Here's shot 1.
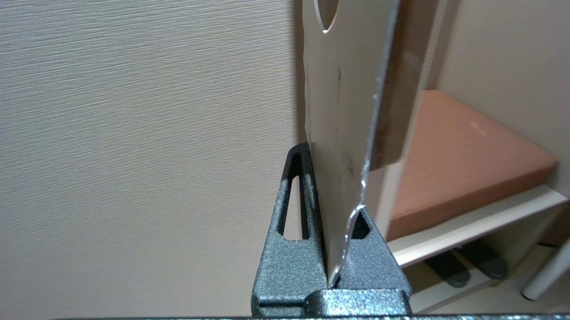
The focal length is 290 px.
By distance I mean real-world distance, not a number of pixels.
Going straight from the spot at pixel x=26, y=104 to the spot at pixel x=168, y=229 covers 10.8 centimeters.
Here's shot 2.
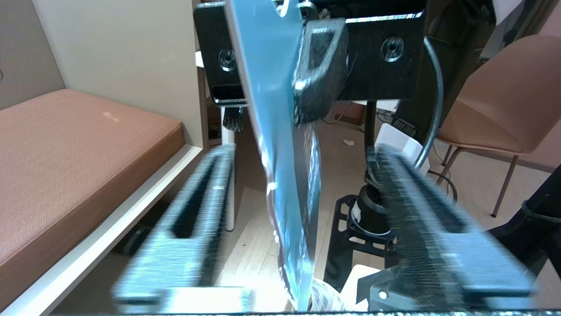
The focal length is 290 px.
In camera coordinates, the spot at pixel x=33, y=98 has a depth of 84.4 centimeters.
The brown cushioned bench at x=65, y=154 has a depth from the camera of 66.6 centimeters.
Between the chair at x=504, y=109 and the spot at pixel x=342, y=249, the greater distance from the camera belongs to the chair at x=504, y=109.
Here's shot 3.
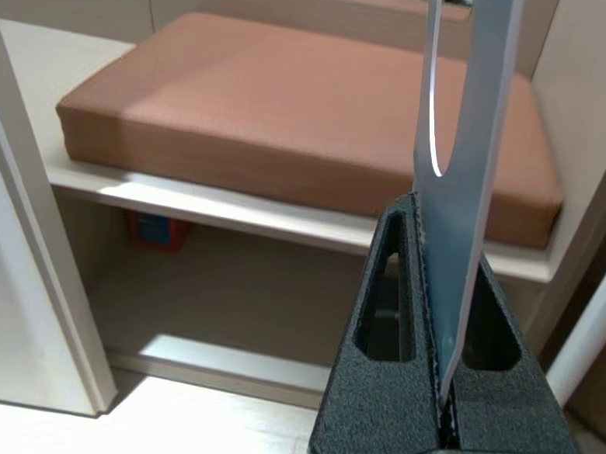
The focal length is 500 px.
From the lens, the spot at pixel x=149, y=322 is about 100.0 centimeters away.
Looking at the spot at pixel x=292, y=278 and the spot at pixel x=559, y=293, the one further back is the spot at pixel x=292, y=278.
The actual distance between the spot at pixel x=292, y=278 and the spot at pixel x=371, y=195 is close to 45.8 centimeters.
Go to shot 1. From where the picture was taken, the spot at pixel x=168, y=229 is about 20.1 centimeters away.
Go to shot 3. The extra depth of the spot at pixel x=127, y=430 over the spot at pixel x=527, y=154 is 22.3 centimeters.
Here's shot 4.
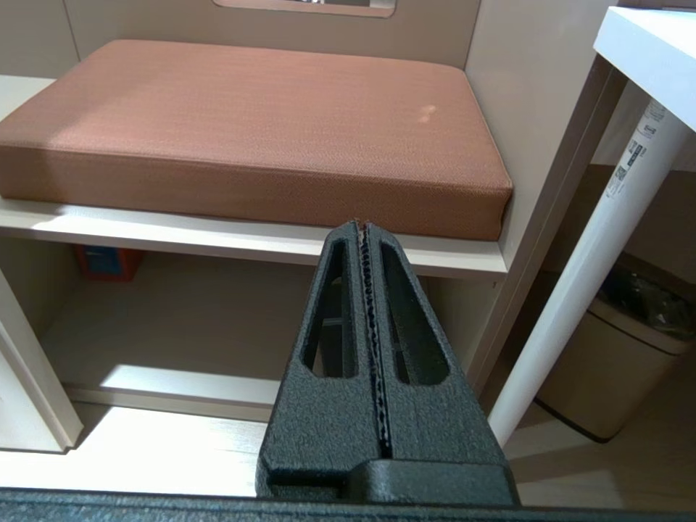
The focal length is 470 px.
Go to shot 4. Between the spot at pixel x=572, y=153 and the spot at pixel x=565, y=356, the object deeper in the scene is the spot at pixel x=565, y=356.
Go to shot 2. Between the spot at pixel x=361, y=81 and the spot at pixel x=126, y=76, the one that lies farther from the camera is the spot at pixel x=126, y=76.
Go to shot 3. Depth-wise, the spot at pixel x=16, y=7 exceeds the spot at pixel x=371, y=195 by 47.1 centimeters.
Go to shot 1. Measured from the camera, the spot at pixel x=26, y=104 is 12.8 centimeters away.
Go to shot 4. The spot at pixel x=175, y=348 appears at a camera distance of 89.0 centimeters.
